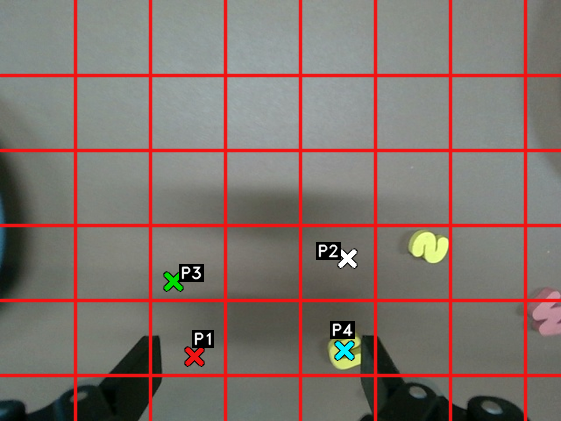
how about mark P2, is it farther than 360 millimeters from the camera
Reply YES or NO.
NO

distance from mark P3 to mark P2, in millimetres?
123

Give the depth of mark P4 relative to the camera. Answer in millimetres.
244

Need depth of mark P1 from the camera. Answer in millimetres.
247

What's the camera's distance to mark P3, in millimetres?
236

